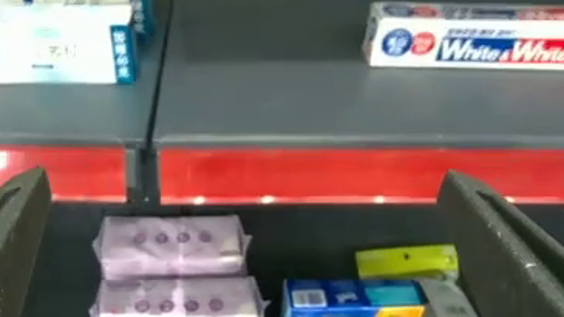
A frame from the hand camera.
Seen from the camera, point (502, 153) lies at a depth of 15.5 inches.
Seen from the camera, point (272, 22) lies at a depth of 21.9 inches.
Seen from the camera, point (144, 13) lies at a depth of 19.4 inches.
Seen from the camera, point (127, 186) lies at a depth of 14.5 inches.
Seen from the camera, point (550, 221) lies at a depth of 34.3 inches.
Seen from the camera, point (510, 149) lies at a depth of 15.5 inches.
